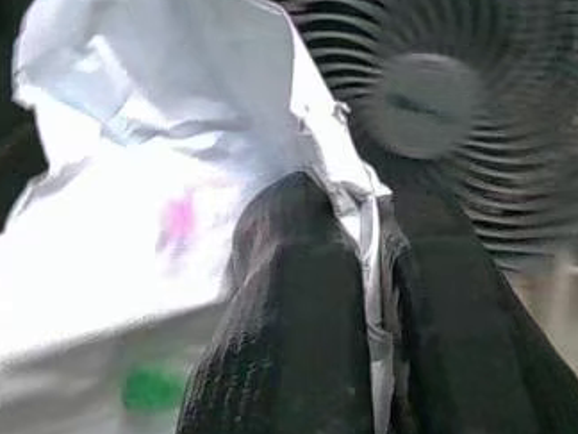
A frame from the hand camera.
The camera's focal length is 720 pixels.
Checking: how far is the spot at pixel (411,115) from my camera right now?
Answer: It's roughly 41.1 cm from the lens.
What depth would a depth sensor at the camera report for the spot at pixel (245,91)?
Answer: Its depth is about 11.7 cm.
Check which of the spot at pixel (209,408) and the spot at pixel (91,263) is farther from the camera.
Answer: The farther one is the spot at pixel (91,263).
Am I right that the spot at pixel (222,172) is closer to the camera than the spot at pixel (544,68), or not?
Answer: yep
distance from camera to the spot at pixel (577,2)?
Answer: About 37.6 cm from the camera.
